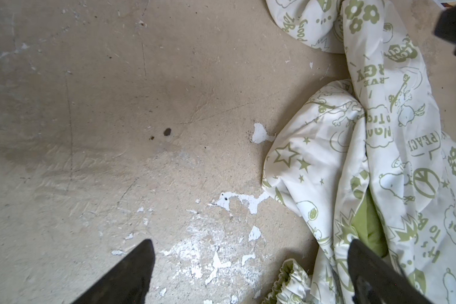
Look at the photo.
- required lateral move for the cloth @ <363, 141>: right
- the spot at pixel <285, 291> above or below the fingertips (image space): below
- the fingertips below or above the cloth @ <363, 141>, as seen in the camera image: below
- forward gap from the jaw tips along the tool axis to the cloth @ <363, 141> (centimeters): 11.2
